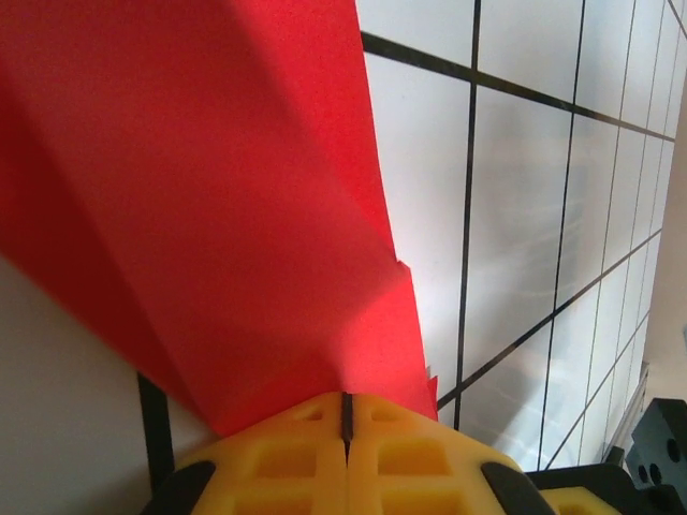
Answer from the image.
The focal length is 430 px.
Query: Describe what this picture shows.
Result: A yellow gripper is closed at the edge of a flat red sheet that looks like paper, above a white surface with a grid of black lines.
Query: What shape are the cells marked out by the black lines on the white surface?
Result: They are four-sided, like squares or rectangles seen at an angle.
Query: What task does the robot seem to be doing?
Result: Handling or folding red paper
Query: What's the depth to the surface at (174, 383), in centimetres? Digits only.
Result: 6.4
